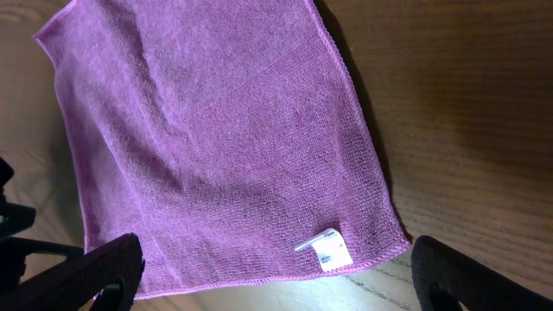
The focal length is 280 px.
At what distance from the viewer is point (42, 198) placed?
34.0 centimetres

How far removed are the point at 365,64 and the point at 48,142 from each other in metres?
0.365

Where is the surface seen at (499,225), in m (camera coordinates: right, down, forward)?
(0.104, 0.033, 0.128)

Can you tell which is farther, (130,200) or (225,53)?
(130,200)

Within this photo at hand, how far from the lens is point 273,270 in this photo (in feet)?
0.608

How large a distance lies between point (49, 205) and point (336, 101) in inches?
14.24

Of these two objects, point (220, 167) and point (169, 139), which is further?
point (169, 139)

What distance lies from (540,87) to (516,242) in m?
0.069

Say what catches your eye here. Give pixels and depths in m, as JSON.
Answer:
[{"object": "white tag", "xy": [328, 250], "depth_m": 0.166}]

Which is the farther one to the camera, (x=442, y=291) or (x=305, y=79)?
(x=305, y=79)

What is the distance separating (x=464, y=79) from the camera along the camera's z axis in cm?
13.3

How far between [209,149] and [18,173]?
0.337 m

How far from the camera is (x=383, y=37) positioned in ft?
0.491

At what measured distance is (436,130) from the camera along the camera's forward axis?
0.139m

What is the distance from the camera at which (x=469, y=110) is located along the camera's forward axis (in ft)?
0.434

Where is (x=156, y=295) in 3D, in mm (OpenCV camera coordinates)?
(-99, 120, 235)

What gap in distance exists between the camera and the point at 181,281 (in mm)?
224

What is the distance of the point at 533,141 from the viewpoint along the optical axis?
0.121 metres
